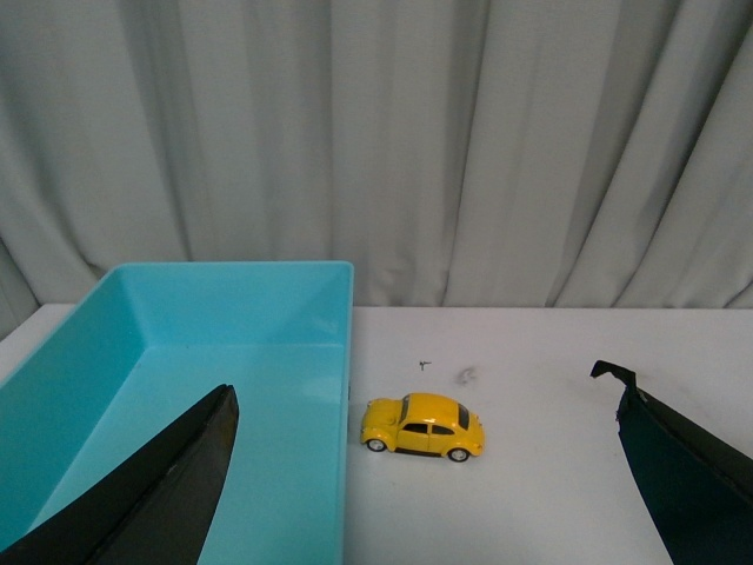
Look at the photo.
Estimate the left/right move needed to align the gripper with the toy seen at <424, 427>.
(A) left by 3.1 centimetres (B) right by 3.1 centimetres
B
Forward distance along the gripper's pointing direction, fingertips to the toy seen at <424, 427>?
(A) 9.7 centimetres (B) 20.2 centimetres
B
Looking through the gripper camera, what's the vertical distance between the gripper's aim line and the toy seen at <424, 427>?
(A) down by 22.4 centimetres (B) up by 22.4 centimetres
A
